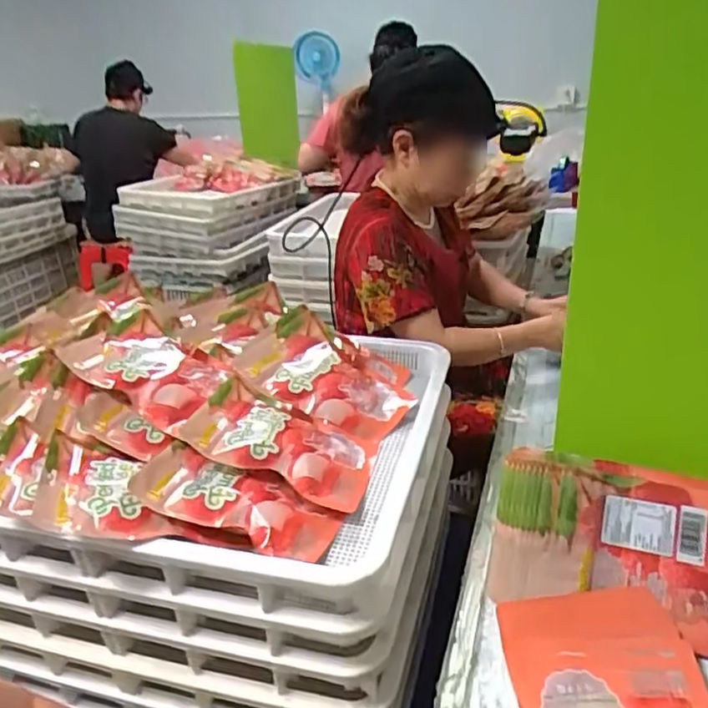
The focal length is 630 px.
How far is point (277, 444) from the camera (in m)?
0.742
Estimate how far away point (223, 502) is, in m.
0.650
